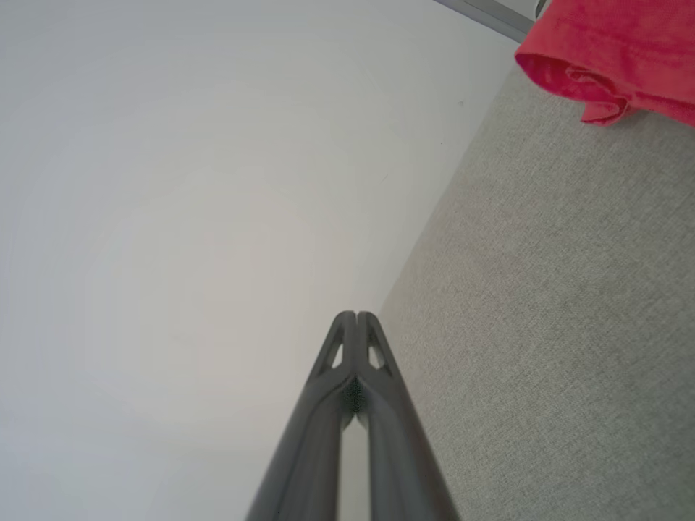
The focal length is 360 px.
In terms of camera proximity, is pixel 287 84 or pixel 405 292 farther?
pixel 287 84

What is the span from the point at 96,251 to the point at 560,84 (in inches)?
28.01

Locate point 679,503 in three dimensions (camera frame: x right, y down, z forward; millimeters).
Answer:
(114, 84, 112)

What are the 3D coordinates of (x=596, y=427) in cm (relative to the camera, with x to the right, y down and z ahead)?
(10.7, 7.2, 14.7)

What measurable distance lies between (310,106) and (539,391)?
50.4 cm

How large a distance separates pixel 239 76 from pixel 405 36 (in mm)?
249

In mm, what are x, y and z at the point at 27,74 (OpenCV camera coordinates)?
(-441, -257, 468)

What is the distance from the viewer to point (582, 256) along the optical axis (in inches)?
6.90

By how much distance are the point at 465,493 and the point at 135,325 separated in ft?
2.25

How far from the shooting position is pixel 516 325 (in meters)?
0.20

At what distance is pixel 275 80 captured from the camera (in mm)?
525

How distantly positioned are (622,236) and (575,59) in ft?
0.26

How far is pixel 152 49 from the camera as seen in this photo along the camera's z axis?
0.48 metres

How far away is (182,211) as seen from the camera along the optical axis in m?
0.59

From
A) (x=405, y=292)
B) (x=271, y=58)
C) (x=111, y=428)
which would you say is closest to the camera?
(x=405, y=292)

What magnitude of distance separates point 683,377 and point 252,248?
55.8cm

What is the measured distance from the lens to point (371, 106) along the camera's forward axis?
55.0 centimetres

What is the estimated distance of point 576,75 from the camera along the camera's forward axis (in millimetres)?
161

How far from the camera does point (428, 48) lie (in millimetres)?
505

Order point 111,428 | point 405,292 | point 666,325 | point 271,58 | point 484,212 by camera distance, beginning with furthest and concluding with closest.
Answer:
point 111,428, point 271,58, point 405,292, point 484,212, point 666,325

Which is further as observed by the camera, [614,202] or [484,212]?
[484,212]

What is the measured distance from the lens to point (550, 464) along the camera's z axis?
0.16m

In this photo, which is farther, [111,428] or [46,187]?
[111,428]
